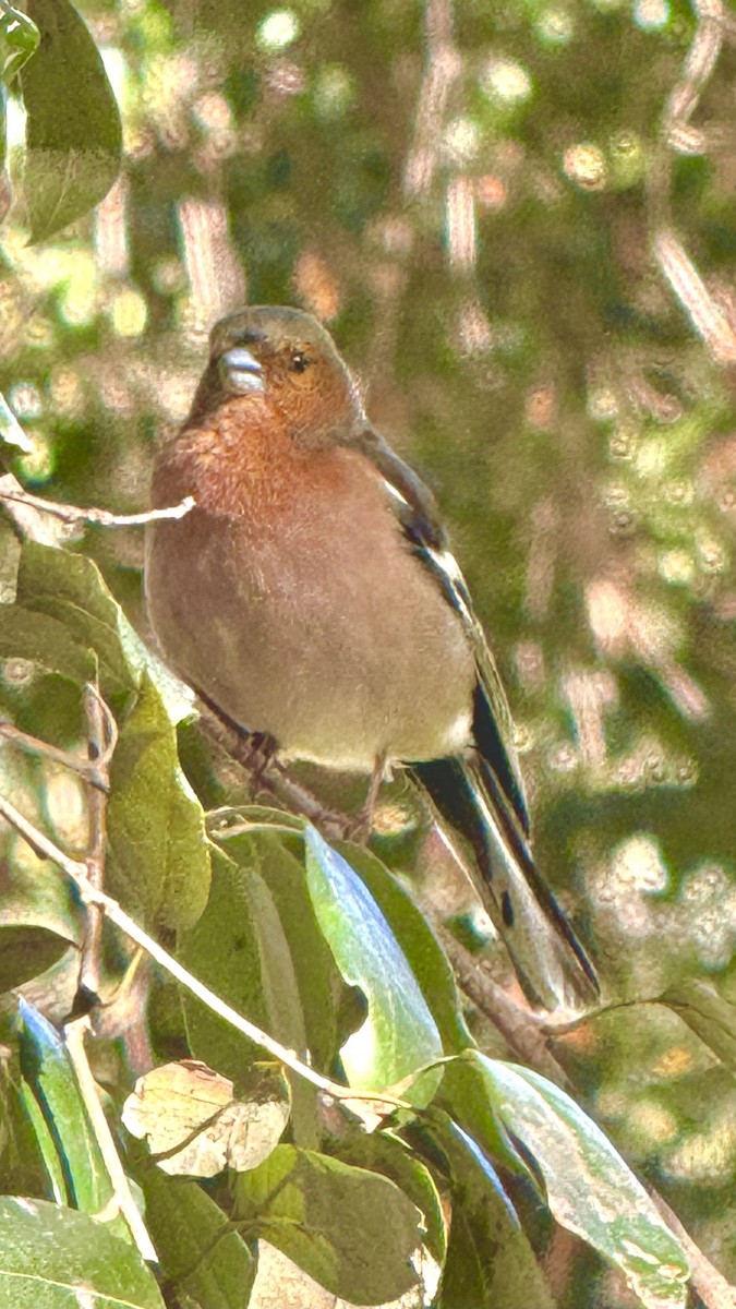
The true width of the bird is 5.6 centimetres.
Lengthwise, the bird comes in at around 14.8 centimetres.
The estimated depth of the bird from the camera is 45.4 centimetres.
